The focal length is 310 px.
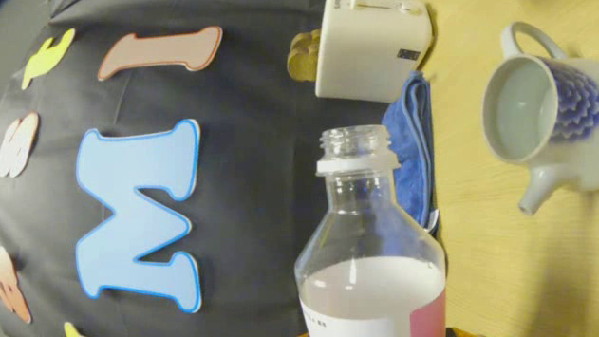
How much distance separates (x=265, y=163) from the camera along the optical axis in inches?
20.82

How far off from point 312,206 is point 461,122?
29.5 cm

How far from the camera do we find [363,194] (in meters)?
0.100

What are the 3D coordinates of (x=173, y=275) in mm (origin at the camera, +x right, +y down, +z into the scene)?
(-233, 200, 467)

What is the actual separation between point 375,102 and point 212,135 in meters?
0.320

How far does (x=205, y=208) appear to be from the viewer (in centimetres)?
50.6

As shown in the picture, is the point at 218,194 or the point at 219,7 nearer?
the point at 218,194

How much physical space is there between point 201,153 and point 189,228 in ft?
0.494

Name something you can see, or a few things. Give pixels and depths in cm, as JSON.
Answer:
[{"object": "bottle", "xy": [372, 287], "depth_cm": 8.3}]

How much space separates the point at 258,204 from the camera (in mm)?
509

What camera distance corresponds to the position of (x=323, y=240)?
0.330 feet

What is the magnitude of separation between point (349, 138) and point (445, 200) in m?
0.285

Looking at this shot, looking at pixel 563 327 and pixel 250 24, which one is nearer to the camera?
pixel 563 327

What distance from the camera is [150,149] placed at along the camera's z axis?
0.532 m

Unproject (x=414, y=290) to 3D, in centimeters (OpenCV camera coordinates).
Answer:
(3.5, 4.4, 8.2)

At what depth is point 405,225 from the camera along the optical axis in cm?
9.7

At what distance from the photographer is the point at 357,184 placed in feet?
0.329

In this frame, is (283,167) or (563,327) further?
(283,167)
